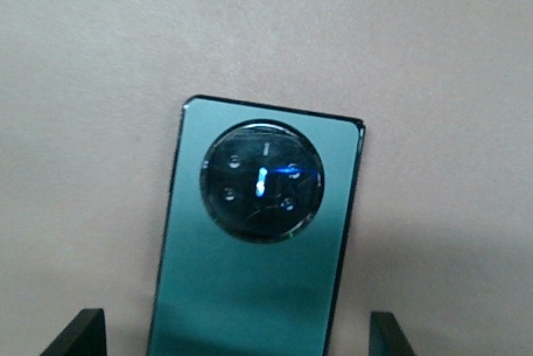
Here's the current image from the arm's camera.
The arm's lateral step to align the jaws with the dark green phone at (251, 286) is 0.3 cm to the right.
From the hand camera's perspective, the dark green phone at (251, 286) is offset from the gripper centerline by 0.9 cm up.
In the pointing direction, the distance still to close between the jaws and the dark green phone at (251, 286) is 1.1 cm.
